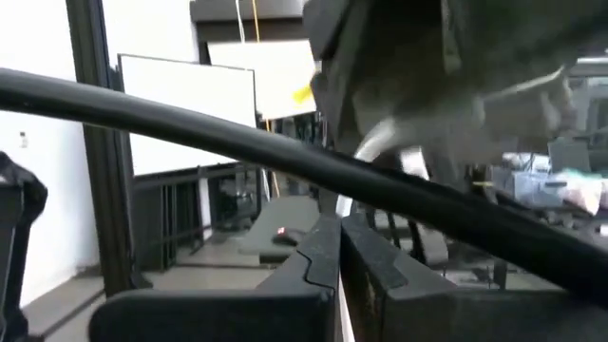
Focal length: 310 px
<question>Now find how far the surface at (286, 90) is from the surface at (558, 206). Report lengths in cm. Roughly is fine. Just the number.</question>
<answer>252</answer>
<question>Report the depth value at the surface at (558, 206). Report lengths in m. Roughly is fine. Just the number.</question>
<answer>1.79</answer>
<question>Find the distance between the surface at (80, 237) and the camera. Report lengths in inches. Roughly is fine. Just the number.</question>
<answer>100</answer>
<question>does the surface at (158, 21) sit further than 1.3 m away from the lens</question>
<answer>Yes.</answer>
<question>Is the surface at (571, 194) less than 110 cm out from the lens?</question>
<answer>No.</answer>
